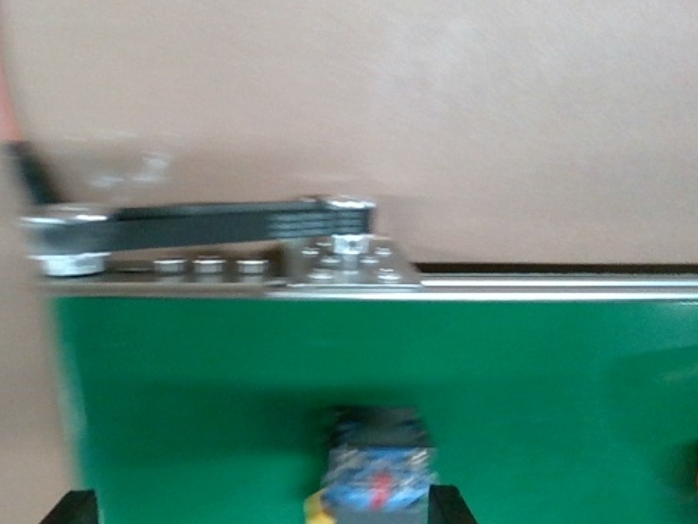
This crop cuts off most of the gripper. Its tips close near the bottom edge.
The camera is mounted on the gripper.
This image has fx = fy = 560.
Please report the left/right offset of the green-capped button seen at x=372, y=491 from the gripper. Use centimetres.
4 right

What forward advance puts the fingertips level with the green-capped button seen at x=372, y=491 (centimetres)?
3

